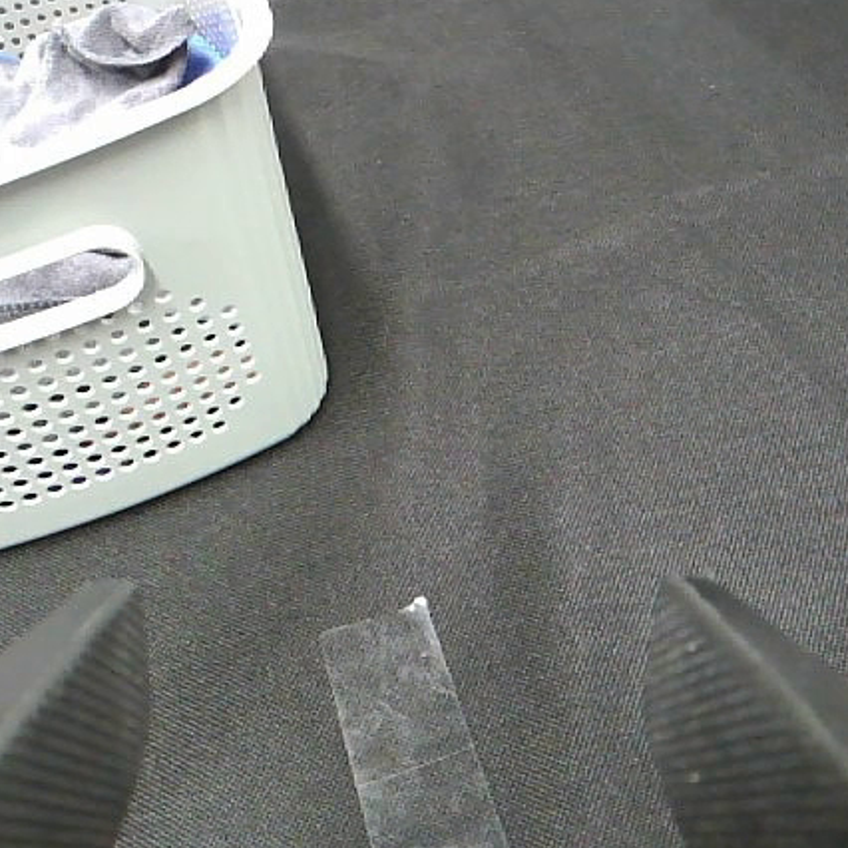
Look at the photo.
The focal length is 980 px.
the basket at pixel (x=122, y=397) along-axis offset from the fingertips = 10 inches
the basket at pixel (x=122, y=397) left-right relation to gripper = left
